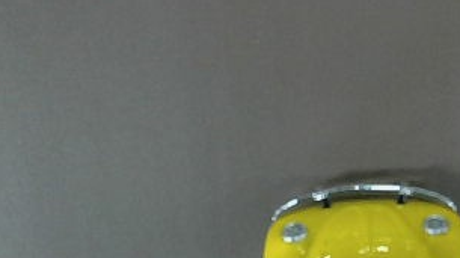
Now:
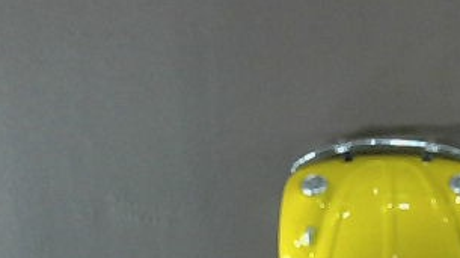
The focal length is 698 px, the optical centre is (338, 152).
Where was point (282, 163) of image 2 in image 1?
[267, 210]
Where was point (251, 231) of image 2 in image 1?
out of view
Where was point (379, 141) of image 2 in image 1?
[356, 186]
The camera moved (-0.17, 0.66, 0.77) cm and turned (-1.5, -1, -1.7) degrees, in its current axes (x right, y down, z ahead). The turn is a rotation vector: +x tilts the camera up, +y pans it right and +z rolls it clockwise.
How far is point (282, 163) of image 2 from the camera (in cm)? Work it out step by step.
Match in image 1: (267, 210)
Lens distortion: small
Without the rotation = (267, 210) rotated by (1.5, 1, 1.7) degrees = (278, 190)
Parallax in y = 190 − 163 = 27 px
Pixels from centre = 190 − 152 = 38 px
Depth = (focal length × move down − pixels from centre × move ahead) / parallax = (698 × 0.66 − 38 × 0.77) / 27 = (460.68 − 29.26) / 27 = 431.42 / 27 = 16.0 cm
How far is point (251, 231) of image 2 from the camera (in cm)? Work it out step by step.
Match in image 1: out of view, so can't triangulate
Depth ≈ 16.8 cm
